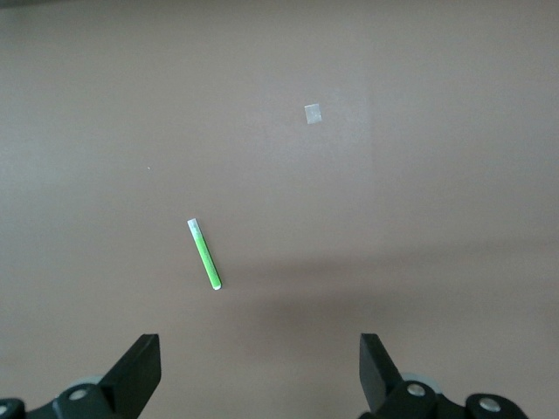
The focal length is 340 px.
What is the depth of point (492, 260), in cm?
54.9
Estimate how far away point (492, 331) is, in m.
0.561
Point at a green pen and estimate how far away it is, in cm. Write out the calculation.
Position in the image: (193, 224)
Edge pixels: (191, 219), (218, 289)
Size in pixels = √((218 − 191)² + (289 − 219)²) = 75 px
Real size ≈ 13.3 cm
Depth = focal length × real size / size in pixels = 340 × 13.3 / 75 = 60.3 cm
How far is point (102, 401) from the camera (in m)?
0.101
